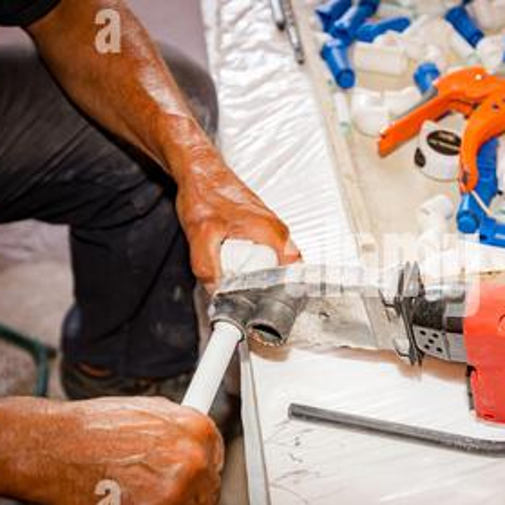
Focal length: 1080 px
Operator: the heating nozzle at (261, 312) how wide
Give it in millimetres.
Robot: About 34 millimetres.
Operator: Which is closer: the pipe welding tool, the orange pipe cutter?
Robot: The pipe welding tool.
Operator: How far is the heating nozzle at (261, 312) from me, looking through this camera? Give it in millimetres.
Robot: About 691 millimetres.
